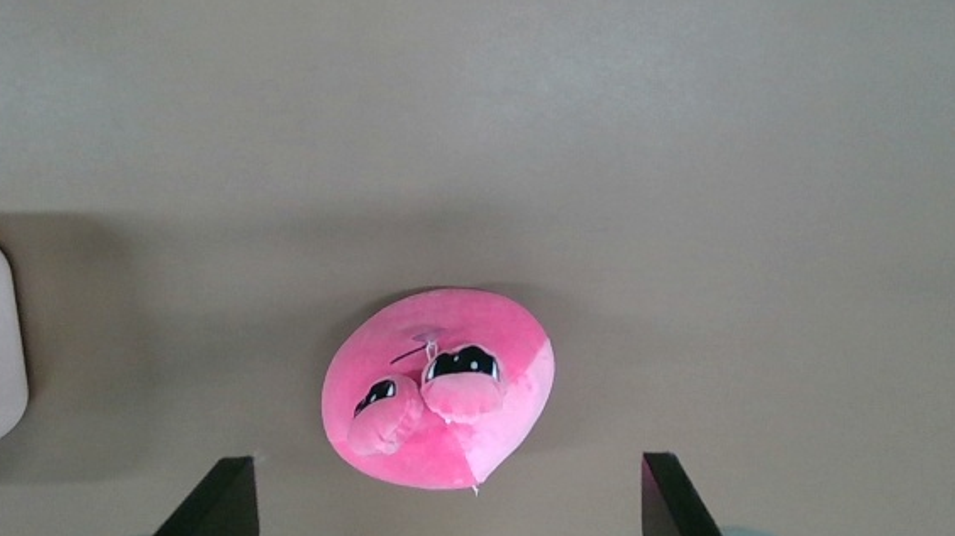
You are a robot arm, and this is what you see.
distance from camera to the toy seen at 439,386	0.427 meters
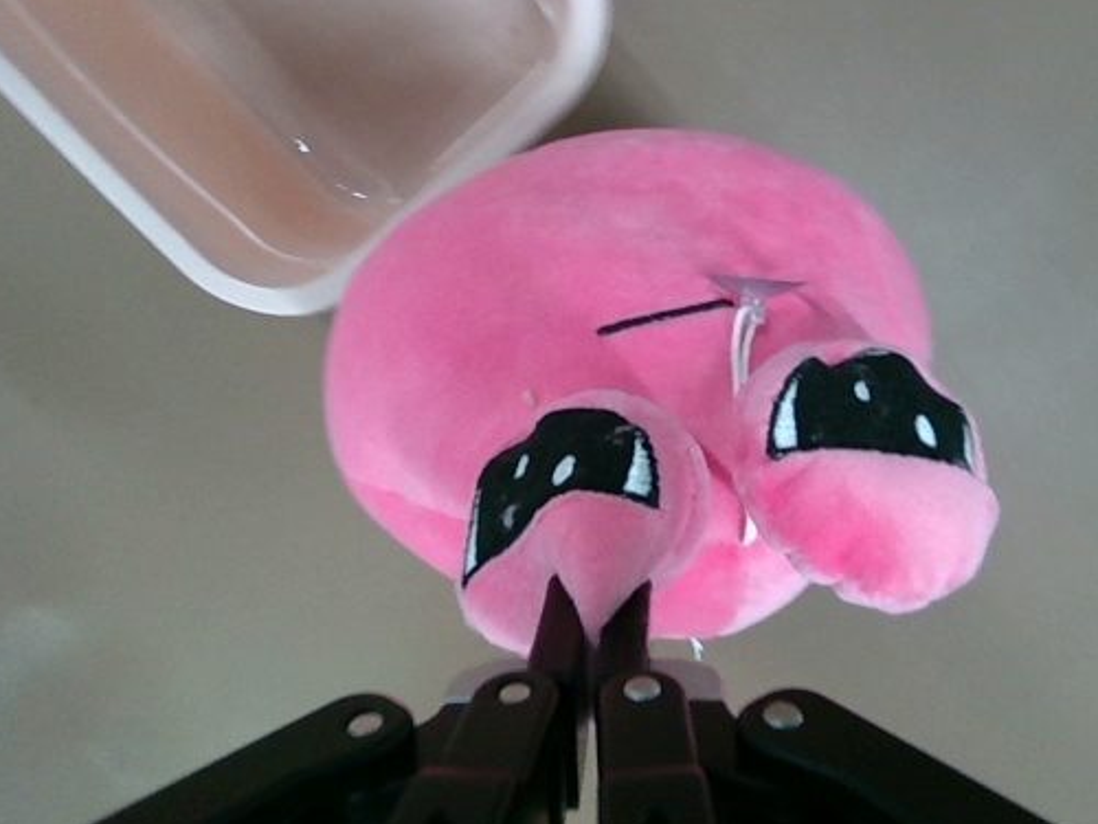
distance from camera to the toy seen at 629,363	0.203 meters
